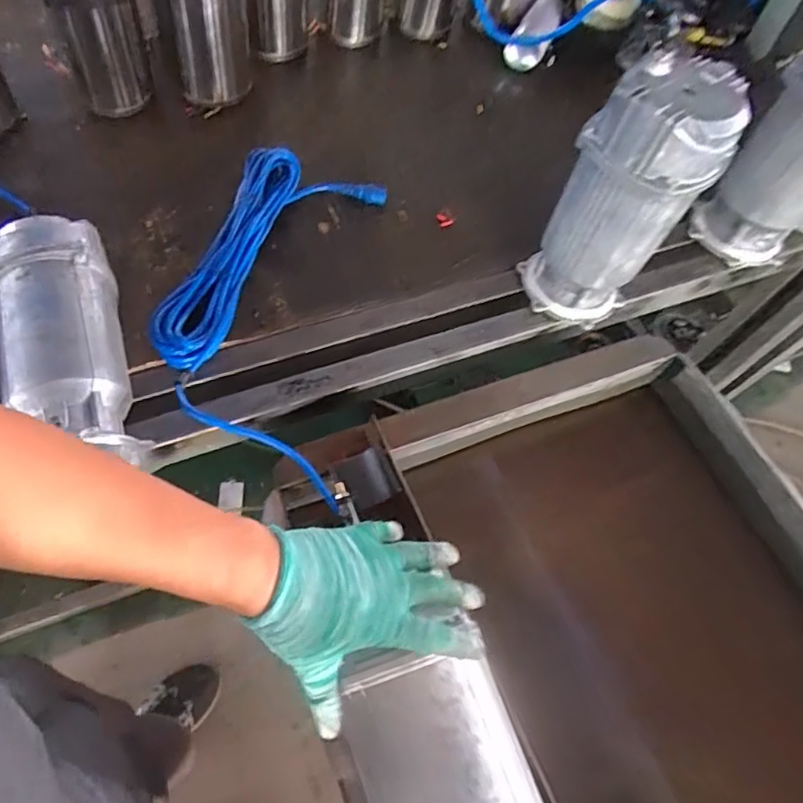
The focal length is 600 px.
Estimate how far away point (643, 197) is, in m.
0.628
